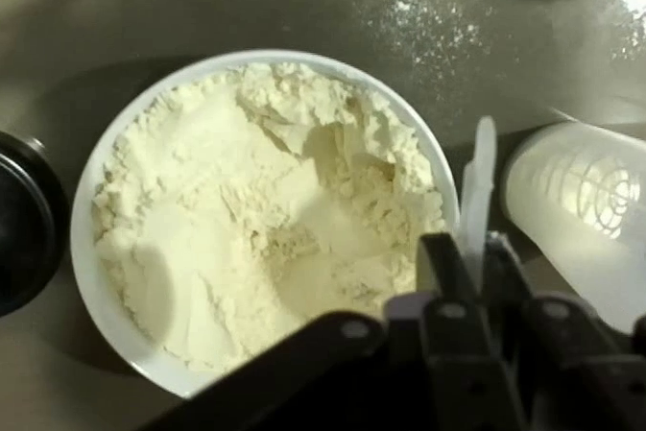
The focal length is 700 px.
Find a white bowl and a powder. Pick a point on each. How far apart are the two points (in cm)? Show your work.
White bowl: pixel (164, 370), depth ≈ 30.8 cm
Powder: pixel (266, 202), depth ≈ 33.7 cm
Offset across the image ≈ 8.5 cm
Depth offset = 33.7 - 30.8 = 2.9 cm
Distance = sqrt(offset across the image^2 + depth offset^2) = sqrt(8.5^2 + 2.9^2) = 9.0 cm
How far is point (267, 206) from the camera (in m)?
0.34
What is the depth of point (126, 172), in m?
0.28
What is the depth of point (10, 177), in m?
0.32
